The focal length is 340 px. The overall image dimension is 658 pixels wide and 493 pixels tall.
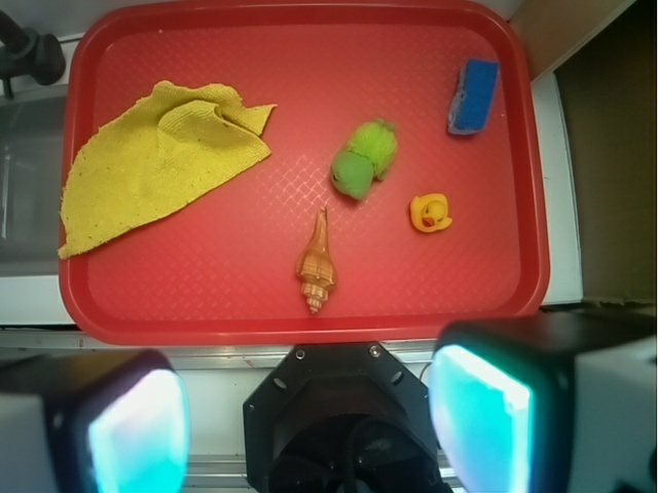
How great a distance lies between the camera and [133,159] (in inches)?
11.11

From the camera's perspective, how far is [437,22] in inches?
11.72

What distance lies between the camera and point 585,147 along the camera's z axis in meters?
0.28

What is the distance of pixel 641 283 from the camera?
0.764ft

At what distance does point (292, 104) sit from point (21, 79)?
10.47 inches

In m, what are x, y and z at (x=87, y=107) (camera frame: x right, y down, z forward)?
(-0.200, -0.128, 0.286)

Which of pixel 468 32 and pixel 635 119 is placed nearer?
pixel 635 119

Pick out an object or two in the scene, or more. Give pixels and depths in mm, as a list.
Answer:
- green animal [365, 160]: 255 mm
- yellow rubber duck [431, 215]: 270 mm
- yellow cloth [155, 158]: 282 mm
- red tray [226, 277]: 283 mm
- brown seashell [316, 265]: 260 mm
- blue sponge [473, 95]: 275 mm

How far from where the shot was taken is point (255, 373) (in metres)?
0.28

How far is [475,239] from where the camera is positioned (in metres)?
0.29

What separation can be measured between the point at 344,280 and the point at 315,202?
0.07m

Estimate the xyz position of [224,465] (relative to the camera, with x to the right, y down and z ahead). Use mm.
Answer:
(-74, 180, 275)

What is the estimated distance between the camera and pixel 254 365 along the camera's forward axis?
28.1 cm

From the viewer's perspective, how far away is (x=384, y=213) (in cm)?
28.8

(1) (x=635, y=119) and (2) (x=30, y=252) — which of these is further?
(2) (x=30, y=252)

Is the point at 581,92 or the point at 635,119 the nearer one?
the point at 635,119

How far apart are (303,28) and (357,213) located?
176mm

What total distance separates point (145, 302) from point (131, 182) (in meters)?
0.10
